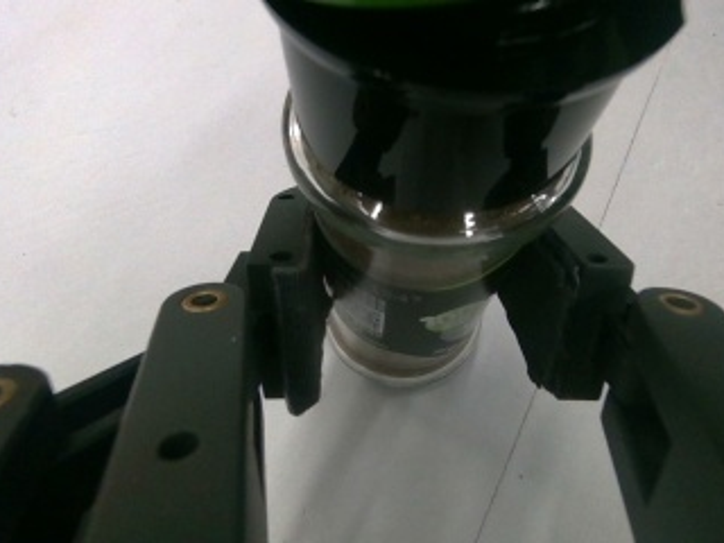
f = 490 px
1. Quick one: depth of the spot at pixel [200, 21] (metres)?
0.191
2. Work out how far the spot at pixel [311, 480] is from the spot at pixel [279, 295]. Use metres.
0.069
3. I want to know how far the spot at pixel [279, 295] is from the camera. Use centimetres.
6.9
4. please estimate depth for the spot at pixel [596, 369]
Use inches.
2.8
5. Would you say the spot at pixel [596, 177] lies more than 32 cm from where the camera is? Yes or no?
no
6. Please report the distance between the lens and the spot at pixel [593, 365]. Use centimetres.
7.2
